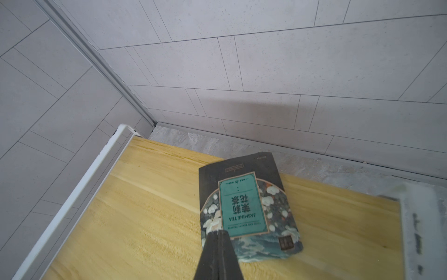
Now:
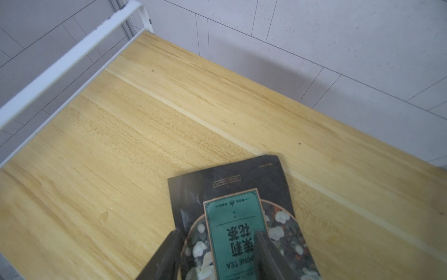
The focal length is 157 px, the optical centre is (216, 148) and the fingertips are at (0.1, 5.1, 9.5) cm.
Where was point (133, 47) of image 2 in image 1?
[127, 151]
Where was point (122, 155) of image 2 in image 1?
[119, 240]
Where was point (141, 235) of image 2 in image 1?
out of view
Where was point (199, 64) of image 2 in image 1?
[169, 152]
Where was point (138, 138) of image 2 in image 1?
[130, 223]
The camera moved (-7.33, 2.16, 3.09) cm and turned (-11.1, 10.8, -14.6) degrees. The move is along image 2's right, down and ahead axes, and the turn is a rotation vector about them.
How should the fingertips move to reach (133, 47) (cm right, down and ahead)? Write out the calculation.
Same point in image 1: (127, 151)
Lens distortion: small
Without the rotation = (127, 151) rotated by (11.1, -10.8, 14.6) degrees = (86, 88)
Shift in x = 86 - 133 = -47 px
Pixels from centre = 86 - 216 = -130 px
Depth = (focal length * move right - pixels from centre * move ahead) / shift = (157 * (-7.33) - (-130) * 3.09) / (-47) = (-1150.81 - (-401.7)) / (-47) = -749.11 / (-47) = 15.9 cm
Right of the camera ~ -8.4 cm
Down from the camera ~ -9.5 cm
Offset = (right, down, depth) - fingertips = (-8.4, -9.5, 15.9) - (0.1, 5.1, 9.5) = (-8.5, -14.6, 6.4) cm
Between the fingers? no
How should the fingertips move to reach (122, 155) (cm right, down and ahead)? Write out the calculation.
Same point in image 1: (119, 240)
Lens distortion: small
Without the rotation = (119, 240) rotated by (11.1, -10.8, 14.6) degrees = (64, 182)
Shift in x = 64 - 122 = -58 px
Pixels from centre = 64 - 216 = -152 px
Depth = (focal length * move right - pixels from centre * move ahead) / shift = (157 * (-7.33) - (-152) * 3.09) / (-58) = (-1150.81 - (-469.68)) / (-58) = -681.13 / (-58) = 11.7 cm
Right of the camera = (x - centre x) * depth / focal length = (122 - 216) * 11.7 / 157 = -7.0 cm
Down from the camera = (y - centre y) * depth / focal length = (155 - 148) * 11.7 / 157 = 0.5 cm
Offset = (right, down, depth) - fingertips = (-7.0, 0.5, 11.7) - (0.1, 5.1, 9.5) = (-7.1, -4.6, 2.2) cm
Between the fingers? no
